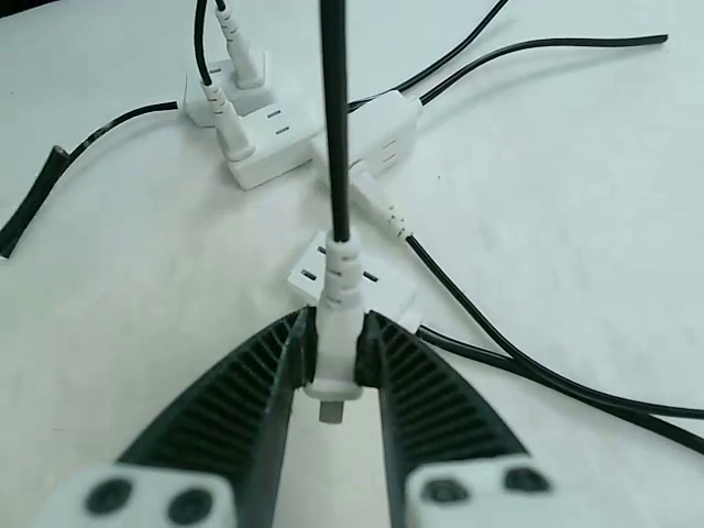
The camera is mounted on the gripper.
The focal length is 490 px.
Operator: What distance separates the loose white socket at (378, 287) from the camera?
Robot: Depth: 19.2 cm.
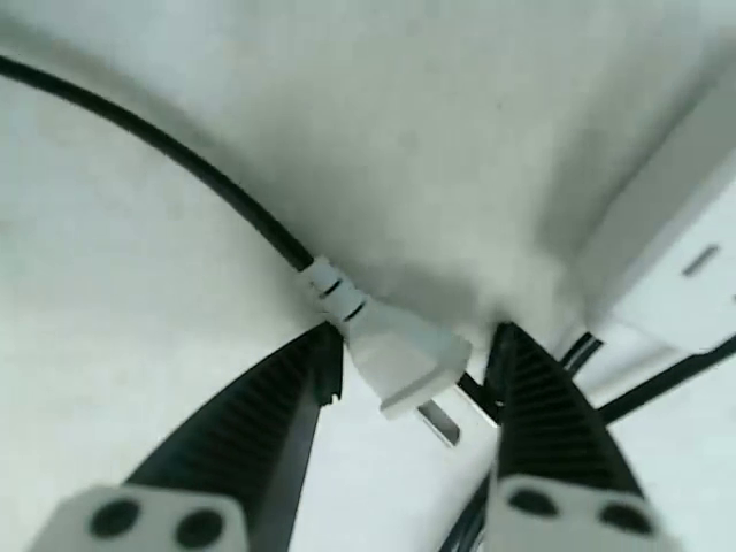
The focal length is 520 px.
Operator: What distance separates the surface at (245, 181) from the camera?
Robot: Depth: 10.0 cm.
